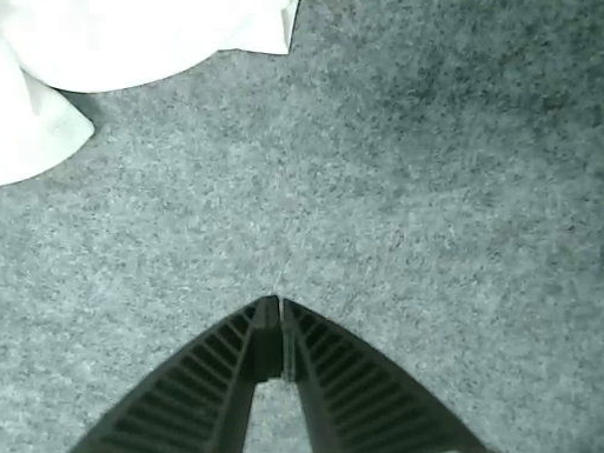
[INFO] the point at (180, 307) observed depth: 9in
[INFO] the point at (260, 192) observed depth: 8in
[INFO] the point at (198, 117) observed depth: 8in
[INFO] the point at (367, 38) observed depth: 7in
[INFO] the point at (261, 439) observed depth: 9in
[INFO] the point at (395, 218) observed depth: 8in
